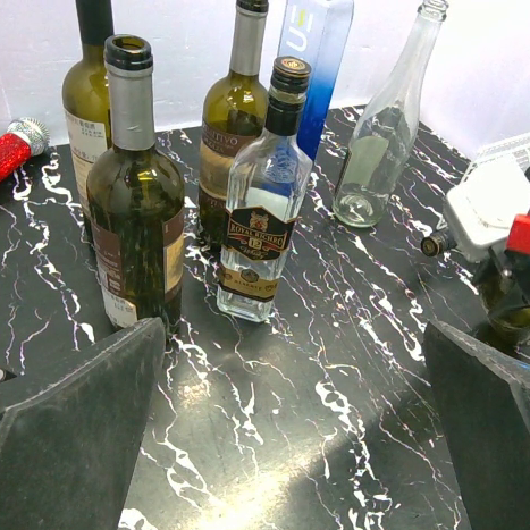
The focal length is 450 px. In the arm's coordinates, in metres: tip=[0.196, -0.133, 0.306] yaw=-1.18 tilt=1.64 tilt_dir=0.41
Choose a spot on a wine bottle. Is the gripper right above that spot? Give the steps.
Wine bottle: pixel (235, 102)
Spot straight below the gripper: below the picture
Gap right in the picture ≈ -0.043 m
Gap up in the picture ≈ 0.335 m
Picture right, in the arm's axes = (cos(yaw), sin(yaw)) = (cos(-1.18), sin(-1.18)) = (0.381, -0.925)
Picture up, in the arm's axes = (-sin(yaw), cos(yaw)) = (0.925, 0.381)
Move = gap right · picture right + gap up · picture up = -0.043 · (0.381, -0.925) + 0.335 · (0.925, 0.381) = (0.293, 0.167) m
New position = tip + move = (0.196, -0.133) + (0.293, 0.167) = (0.489, 0.034) m
Length of the move = √(0.293² + 0.167²) = 0.337 m
Lined up (within 0.02 m)? 0.337 ≥ 0.02, so no
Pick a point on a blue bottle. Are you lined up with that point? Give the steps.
Blue bottle: pixel (316, 25)
Spot straight below the gripper: below the picture
Gap right in the picture ≈ 0.027 m
Gap up in the picture ≈ 0.442 m
Picture right, in the arm's axes = (cos(yaw), sin(yaw)) = (cos(-1.18), sin(-1.18)) = (0.381, -0.925)
Picture up, in the arm's axes = (-sin(yaw), cos(yaw)) = (0.925, 0.381)
Move = gap right · picture right + gap up · picture up = 0.027 · (0.381, -0.925) + 0.442 · (0.925, 0.381) = (0.419, 0.143) m
New position = tip + move = (0.196, -0.133) + (0.419, 0.143) = (0.615, 0.010) m
Length of the move = √(0.419² + 0.143²) = 0.443 m
Lined up (within 0.02 m)? 0.443 ≥ 0.02, so no
